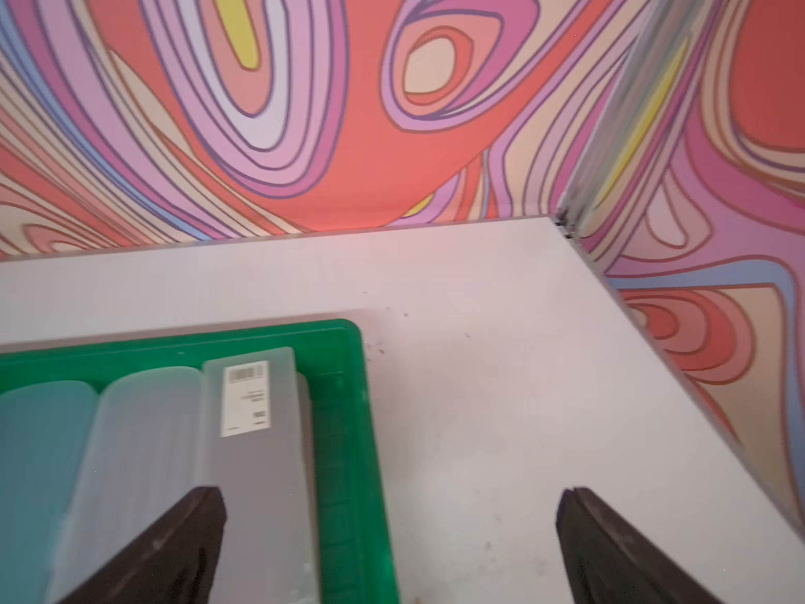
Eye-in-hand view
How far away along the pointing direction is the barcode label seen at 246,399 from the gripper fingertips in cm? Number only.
15.1

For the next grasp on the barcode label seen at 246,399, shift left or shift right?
left

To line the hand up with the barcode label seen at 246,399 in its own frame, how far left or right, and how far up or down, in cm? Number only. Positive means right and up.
(-12.2, -9.1)

